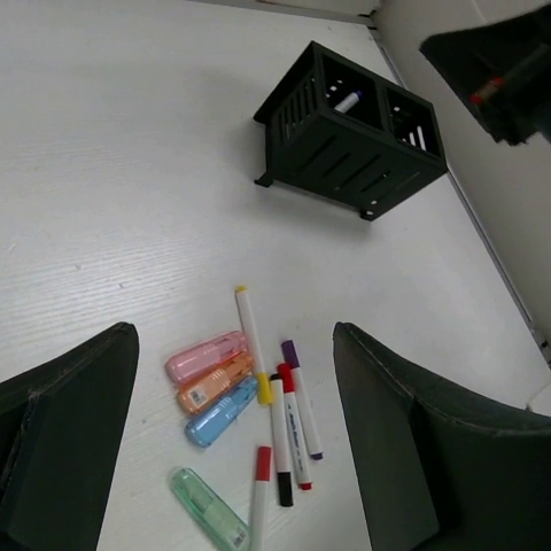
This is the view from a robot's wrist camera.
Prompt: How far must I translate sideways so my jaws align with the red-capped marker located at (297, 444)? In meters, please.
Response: 0.052 m right

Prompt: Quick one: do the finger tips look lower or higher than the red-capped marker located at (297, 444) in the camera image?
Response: higher

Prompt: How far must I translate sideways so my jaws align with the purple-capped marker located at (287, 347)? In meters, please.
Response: 0.045 m right

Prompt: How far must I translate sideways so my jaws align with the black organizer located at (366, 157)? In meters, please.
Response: 0.134 m right

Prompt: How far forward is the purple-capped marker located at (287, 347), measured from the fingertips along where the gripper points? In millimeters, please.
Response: 163 mm

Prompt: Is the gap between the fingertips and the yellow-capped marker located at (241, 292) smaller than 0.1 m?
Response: no

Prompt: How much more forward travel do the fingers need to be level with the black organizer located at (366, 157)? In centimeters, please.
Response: 33.6 cm

